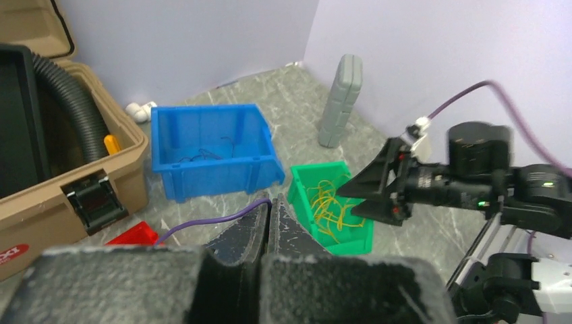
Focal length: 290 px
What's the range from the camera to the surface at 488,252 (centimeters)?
Maybe 63.1 cm.
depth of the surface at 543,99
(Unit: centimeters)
It's about 55.9 cm away.
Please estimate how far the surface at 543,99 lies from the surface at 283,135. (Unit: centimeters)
Best guess: 53.7 cm.
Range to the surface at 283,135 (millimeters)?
Its depth is about 732 mm.
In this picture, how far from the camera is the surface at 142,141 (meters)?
Close to 0.410 m.
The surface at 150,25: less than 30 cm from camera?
No
